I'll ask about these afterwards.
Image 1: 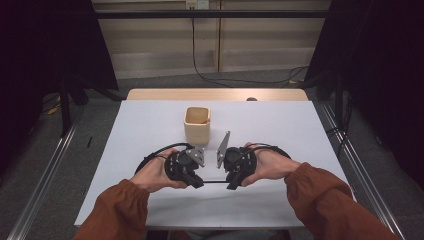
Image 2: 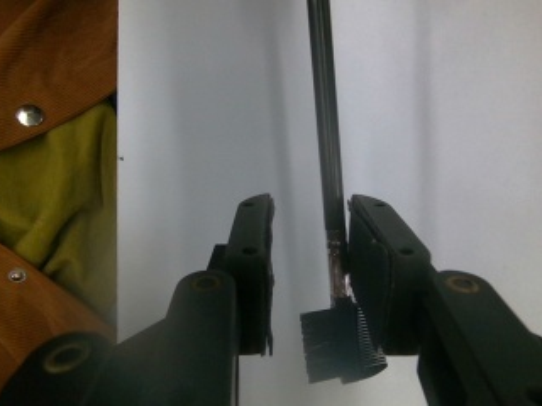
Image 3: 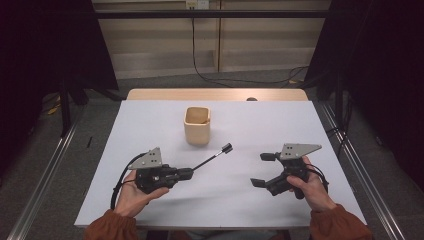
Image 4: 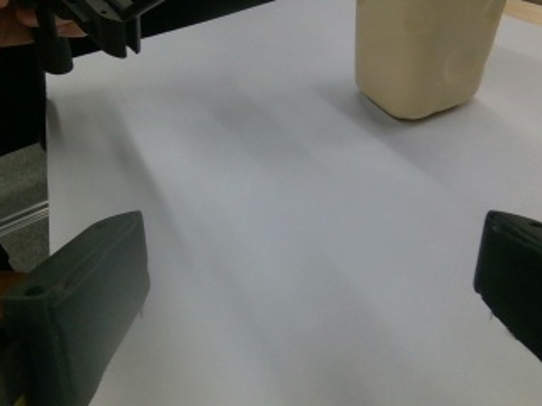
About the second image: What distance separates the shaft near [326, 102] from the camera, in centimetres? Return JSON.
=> {"result_cm": 9.5}
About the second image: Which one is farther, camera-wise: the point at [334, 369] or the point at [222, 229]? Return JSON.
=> {"result": "point at [222, 229]"}
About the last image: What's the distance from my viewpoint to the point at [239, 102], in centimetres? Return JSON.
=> {"result_cm": 35.1}
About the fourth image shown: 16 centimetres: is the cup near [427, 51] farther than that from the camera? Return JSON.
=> {"result": true}
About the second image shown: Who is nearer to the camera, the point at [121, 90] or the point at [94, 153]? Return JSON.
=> {"result": "point at [121, 90]"}
